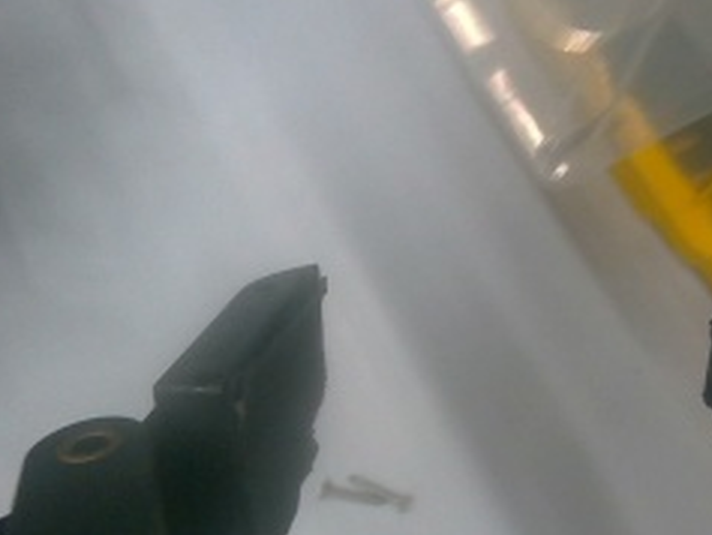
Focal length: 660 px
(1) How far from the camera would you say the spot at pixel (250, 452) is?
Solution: 2.9 inches
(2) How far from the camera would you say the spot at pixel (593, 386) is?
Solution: 9.9 inches
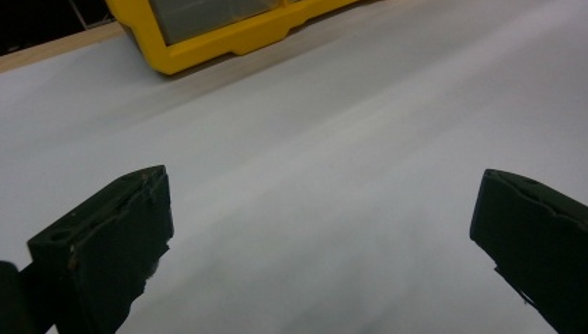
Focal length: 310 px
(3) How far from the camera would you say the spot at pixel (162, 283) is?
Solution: 5.9 inches
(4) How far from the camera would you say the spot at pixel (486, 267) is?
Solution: 5.9 inches
